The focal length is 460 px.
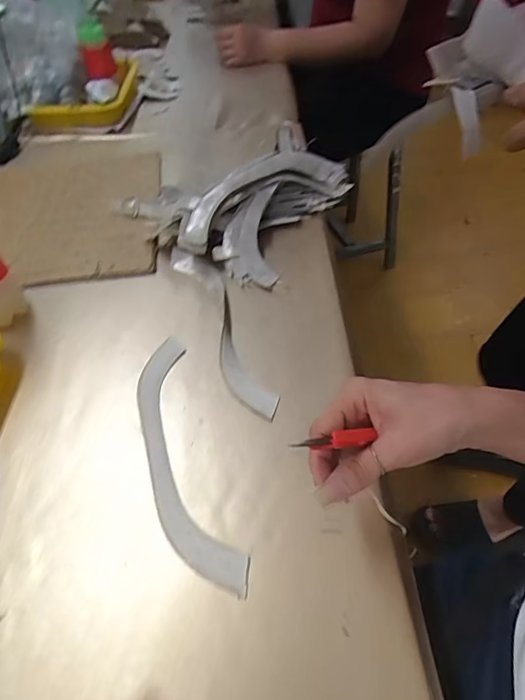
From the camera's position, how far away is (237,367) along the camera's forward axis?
18.70 inches

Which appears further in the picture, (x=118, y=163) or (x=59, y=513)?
(x=118, y=163)

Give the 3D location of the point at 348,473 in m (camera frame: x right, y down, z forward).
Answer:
(0.054, 0.079, 0.289)

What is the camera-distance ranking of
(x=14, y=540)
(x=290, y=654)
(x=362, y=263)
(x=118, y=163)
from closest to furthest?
1. (x=290, y=654)
2. (x=14, y=540)
3. (x=118, y=163)
4. (x=362, y=263)

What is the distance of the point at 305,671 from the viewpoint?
314mm

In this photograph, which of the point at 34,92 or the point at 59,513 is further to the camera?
the point at 34,92

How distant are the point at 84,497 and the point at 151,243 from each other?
0.340 meters

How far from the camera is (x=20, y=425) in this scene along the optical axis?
445 millimetres

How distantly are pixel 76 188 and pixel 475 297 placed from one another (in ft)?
4.319

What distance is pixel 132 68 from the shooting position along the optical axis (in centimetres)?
92.0

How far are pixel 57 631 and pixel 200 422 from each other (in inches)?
7.56

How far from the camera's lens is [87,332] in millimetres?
520

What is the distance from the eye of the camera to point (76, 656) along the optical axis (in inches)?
12.61

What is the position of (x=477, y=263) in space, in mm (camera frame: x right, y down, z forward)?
(722, -291, 1529)

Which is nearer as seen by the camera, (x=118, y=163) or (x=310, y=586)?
(x=310, y=586)

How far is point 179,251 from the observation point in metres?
0.577

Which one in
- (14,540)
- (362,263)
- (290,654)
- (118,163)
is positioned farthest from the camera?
(362,263)

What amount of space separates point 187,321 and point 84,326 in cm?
12.1

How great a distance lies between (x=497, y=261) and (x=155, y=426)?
4.628 feet

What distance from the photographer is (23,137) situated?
2.756ft

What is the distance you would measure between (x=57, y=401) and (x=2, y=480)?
9.0cm

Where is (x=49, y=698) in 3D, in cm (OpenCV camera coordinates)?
(-14.2, 23.2, 30.4)

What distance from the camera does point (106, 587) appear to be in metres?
0.347
